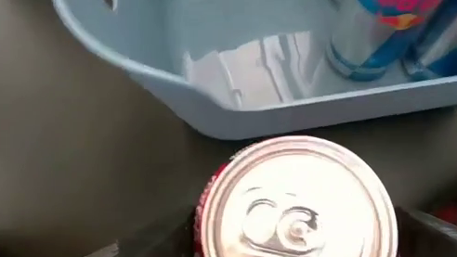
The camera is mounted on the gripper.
<question>Fingertips: closer than 10 centimetres to the blue bin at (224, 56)? Yes or no?</question>
<answer>No.</answer>
<question>Checking: how far is the red soda can at (296, 225) from my camera right now (centimetres)? Round it. Spell it out.</question>
<answer>Eight centimetres.</answer>
<question>Does the end effector have to travel left to line up with the blue soda can at (379, 24)? Yes or no?</question>
<answer>No.</answer>
<question>If the hand keeps moving straight where it points, how far until the fingertips are level with the blue soda can at (379, 24) (centimetres)? Round it. Spell it out.</question>
<answer>Nine centimetres.</answer>
